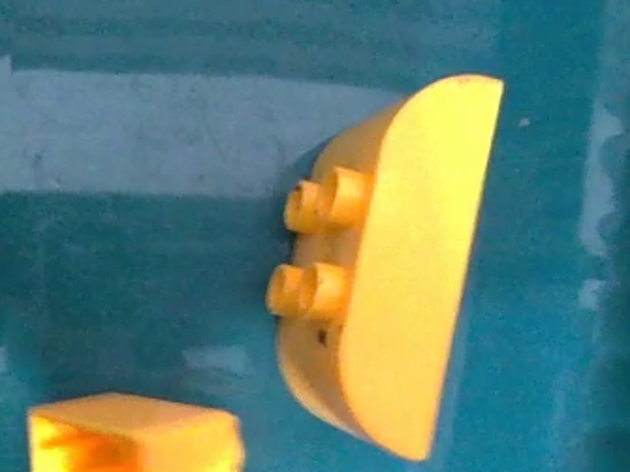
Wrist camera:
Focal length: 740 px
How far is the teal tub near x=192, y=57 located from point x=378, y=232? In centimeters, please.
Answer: 5.6 cm
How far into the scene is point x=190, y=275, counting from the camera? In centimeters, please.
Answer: 14.6 cm
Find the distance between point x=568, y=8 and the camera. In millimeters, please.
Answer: 173 mm
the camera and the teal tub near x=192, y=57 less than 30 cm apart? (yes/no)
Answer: Yes
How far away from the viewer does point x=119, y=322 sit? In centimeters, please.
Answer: 14.0 cm
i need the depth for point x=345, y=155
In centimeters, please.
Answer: 13.7 cm
